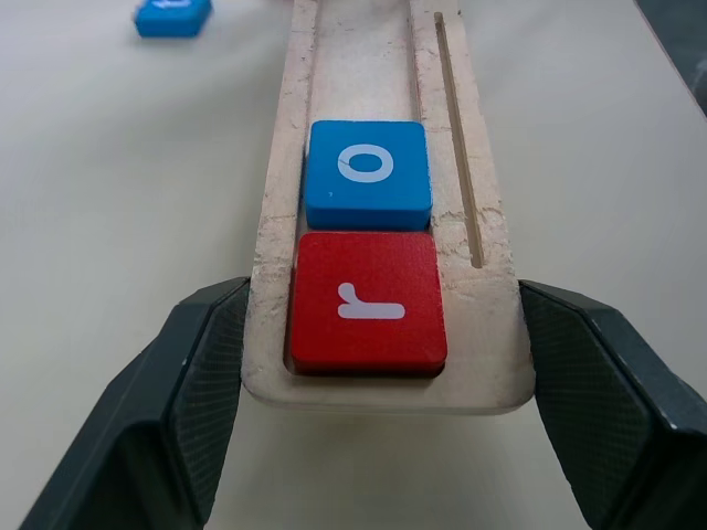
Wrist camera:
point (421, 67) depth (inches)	5
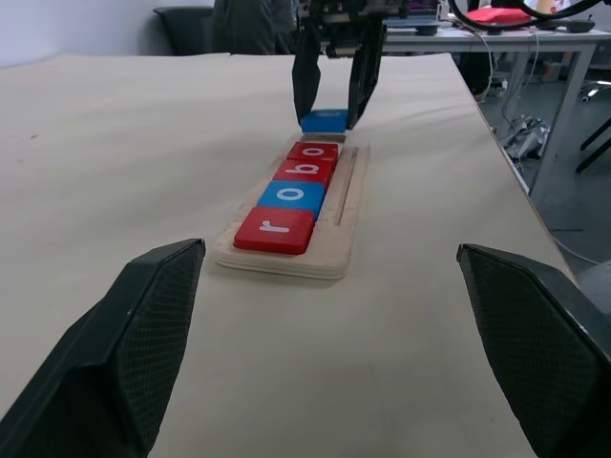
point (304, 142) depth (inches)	10
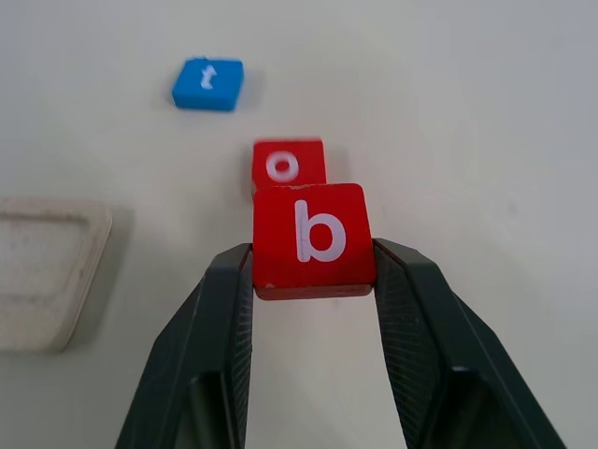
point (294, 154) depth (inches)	6
